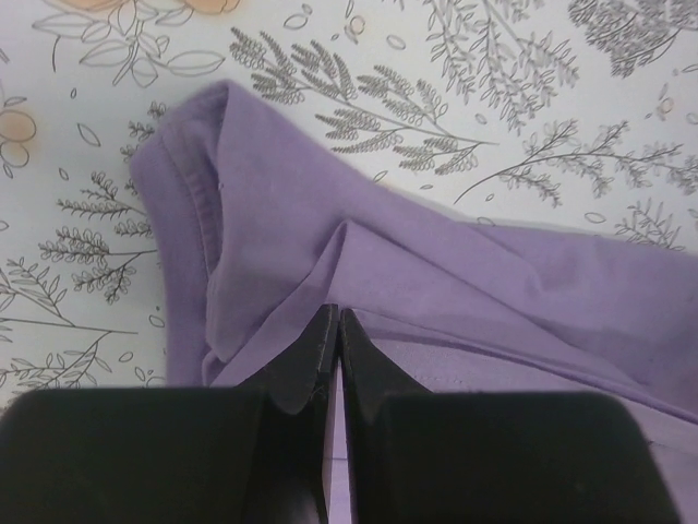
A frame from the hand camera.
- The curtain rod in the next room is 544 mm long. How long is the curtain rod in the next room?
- The curtain rod in the next room is 544 mm long.
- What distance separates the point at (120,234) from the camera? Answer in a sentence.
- The estimated depth of the point at (120,234) from the camera is 0.168 m.
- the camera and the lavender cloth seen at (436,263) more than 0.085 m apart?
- Yes.
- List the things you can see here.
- A folded lavender cloth, a white surface with a leafy print, and the two dark fingers of a gripper.
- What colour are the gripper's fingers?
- Black or very dark grey
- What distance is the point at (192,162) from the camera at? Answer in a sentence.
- The camera sees the point at (192,162) at a depth of 0.155 m.
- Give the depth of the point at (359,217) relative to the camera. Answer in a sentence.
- The distance from the camera to the point at (359,217) is 0.170 m.
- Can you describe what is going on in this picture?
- A piece of light purple fabric lies folded and rumpled on a white surface printed with leafy sprigs and some orange shapes. Two dark gripper fingers reach in from the bottom edge, with their tips close together over the fabric.
